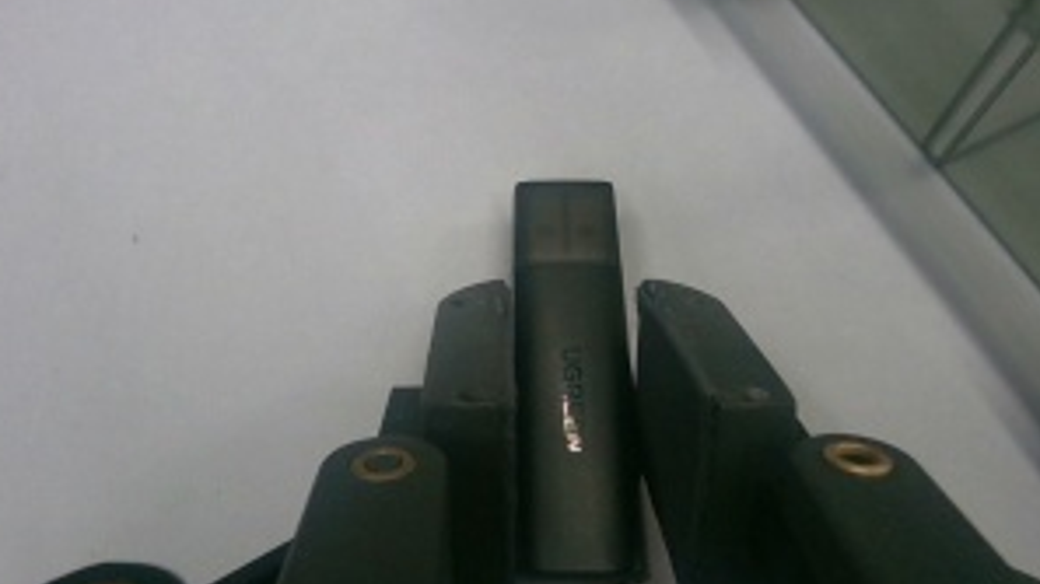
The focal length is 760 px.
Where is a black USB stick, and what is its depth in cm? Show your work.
Pixel: (576, 389)
Endpoints: (571, 185), (585, 580)
Apparent size = sqrt((585 - 571)**2 + (580 - 185)**2) = 395 px
True size ~ 5.4 cm
Distance from the camera = focal length * true size / apparent size = 760 * 5.4 / 395 = 10.4 cm
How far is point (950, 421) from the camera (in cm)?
11.3
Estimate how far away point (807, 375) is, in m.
0.117
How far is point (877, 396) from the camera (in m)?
0.115
